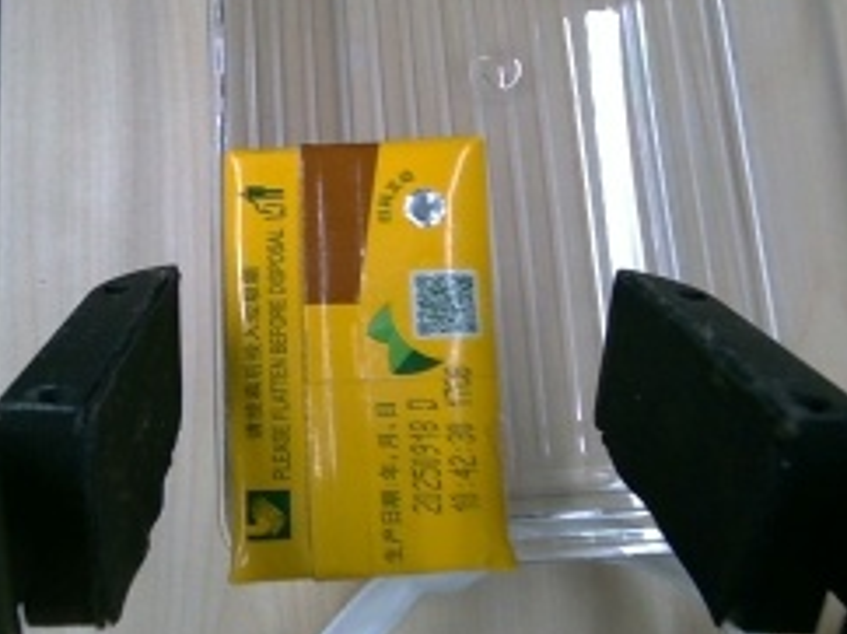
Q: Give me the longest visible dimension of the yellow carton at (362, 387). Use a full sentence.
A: Along its longest axis, the yellow carton at (362, 387) measures 6.1 centimeters.
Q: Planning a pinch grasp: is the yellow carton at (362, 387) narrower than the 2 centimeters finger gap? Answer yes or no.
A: No.
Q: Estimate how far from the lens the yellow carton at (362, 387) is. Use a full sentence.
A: The yellow carton at (362, 387) lies at roughly 10.8 centimeters from the camera.
